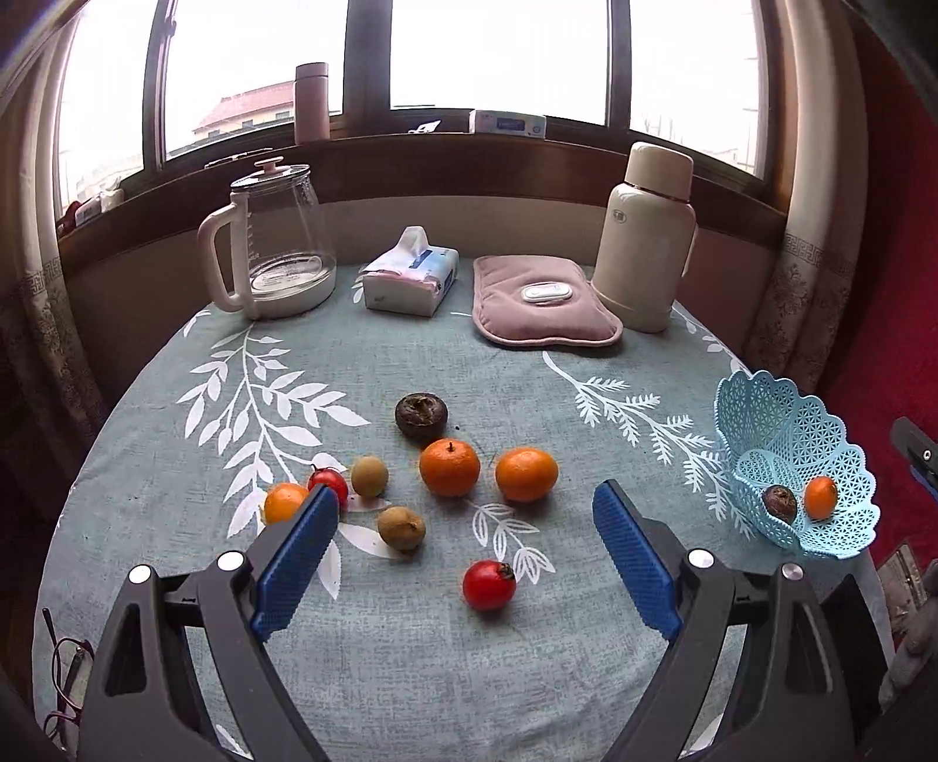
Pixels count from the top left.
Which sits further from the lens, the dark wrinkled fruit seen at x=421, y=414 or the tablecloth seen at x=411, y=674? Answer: dark wrinkled fruit
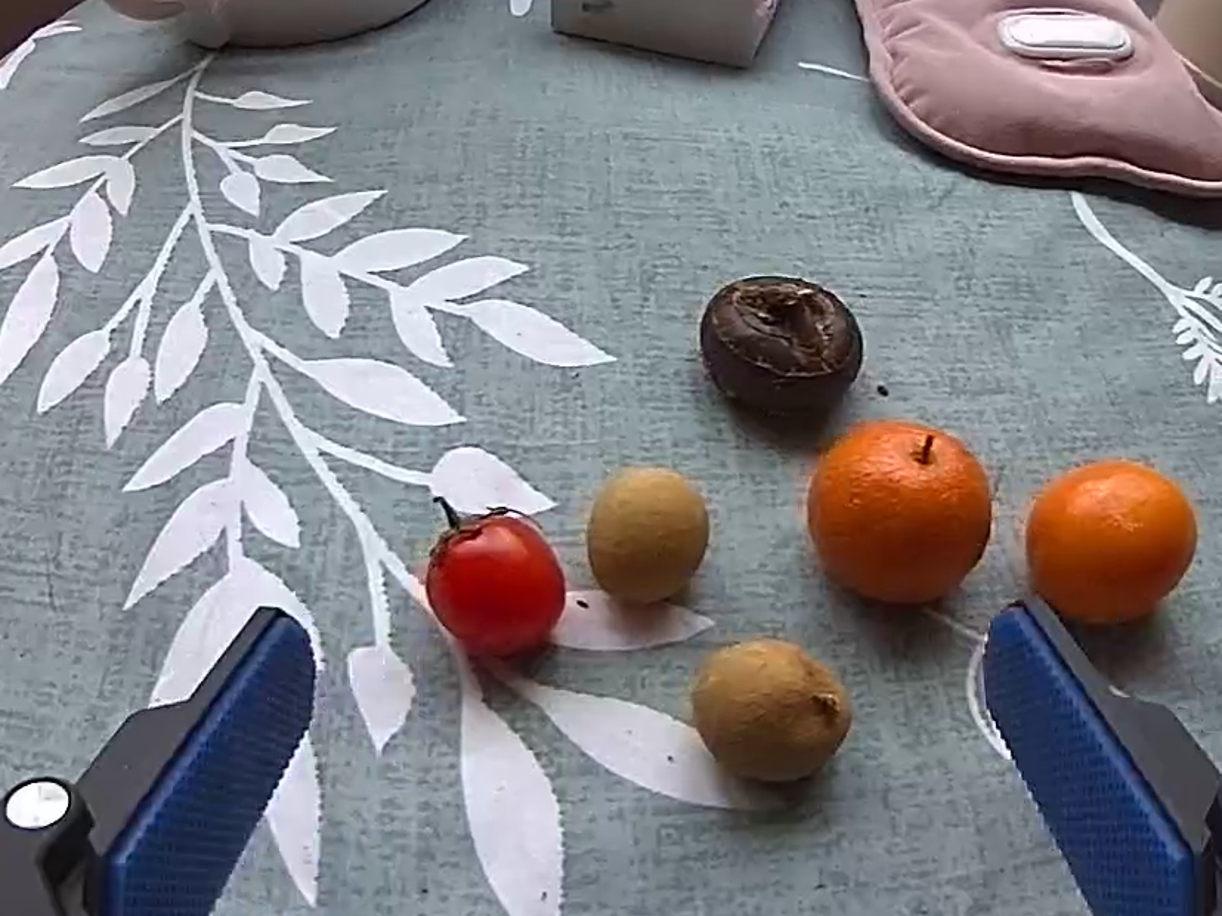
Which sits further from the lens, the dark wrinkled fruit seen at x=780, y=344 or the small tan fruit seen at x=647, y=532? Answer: dark wrinkled fruit
